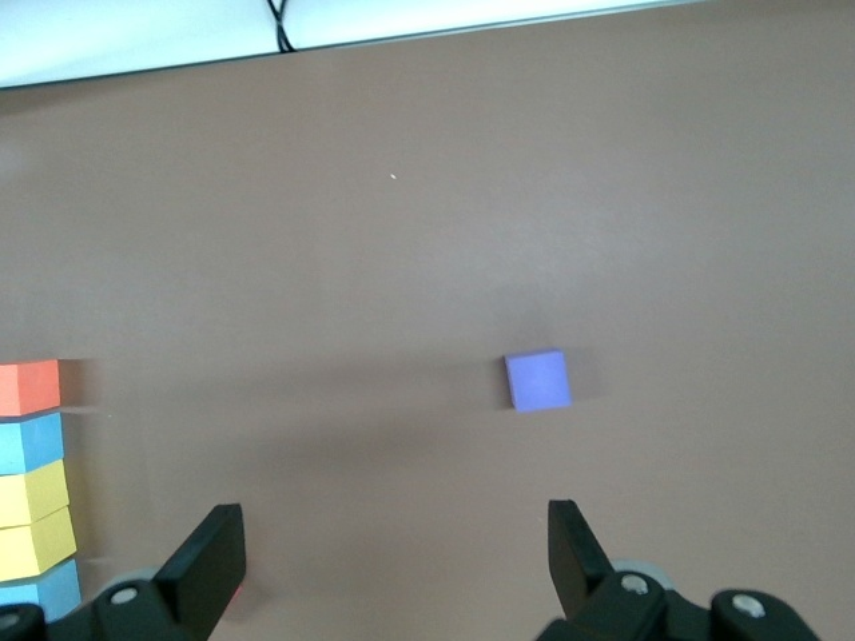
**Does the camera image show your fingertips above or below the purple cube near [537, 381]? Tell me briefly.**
In the camera image, the fingertips are below the purple cube near [537, 381].

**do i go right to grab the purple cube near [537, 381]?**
Yep

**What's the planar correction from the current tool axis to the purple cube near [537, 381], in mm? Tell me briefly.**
Go 131 mm to the right and 50 mm down.

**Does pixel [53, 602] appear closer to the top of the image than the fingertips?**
Nope.

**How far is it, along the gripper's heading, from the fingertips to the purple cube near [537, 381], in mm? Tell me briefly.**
It's 395 mm.

